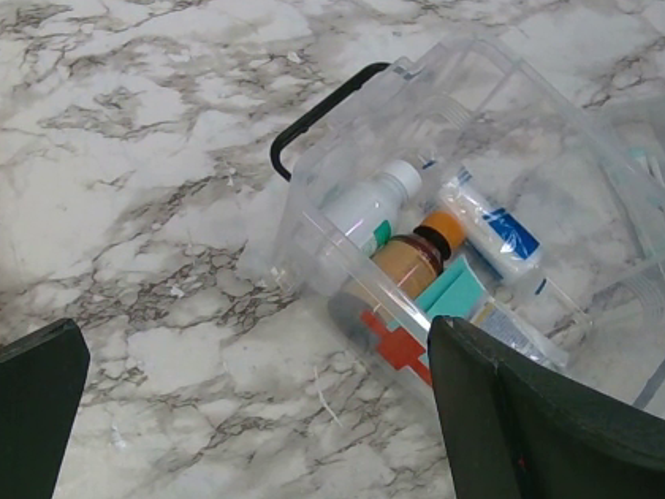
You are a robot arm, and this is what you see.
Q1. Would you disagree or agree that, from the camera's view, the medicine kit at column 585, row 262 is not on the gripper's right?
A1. disagree

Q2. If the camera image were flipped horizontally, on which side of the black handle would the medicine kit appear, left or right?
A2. left

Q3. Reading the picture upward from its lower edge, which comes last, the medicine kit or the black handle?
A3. the black handle

